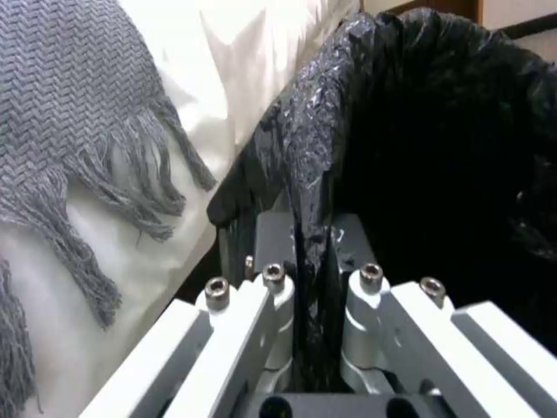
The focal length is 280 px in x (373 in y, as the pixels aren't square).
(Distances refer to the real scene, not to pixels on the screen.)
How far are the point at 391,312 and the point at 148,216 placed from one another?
0.245 m

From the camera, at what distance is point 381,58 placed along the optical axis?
0.137 metres

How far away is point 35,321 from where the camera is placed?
188 mm

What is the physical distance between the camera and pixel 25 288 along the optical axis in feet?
0.611

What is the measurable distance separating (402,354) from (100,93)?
0.273m

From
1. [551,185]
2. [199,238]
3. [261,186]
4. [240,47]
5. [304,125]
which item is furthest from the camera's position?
[240,47]

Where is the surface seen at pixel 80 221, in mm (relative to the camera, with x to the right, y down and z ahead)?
(-153, 8, 220)

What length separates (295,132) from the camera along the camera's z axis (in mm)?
120

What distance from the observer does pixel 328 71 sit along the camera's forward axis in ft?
0.391

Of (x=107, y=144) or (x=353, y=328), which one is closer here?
(x=353, y=328)

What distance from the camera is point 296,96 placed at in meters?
0.131

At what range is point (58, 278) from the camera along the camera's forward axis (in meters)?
0.203

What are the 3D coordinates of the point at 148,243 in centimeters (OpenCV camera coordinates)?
(-12.3, 2.5, 27.0)

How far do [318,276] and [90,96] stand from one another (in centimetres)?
23.7

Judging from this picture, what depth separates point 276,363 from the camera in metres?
0.092

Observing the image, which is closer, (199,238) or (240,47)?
(199,238)

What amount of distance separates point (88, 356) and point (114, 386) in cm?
20.1
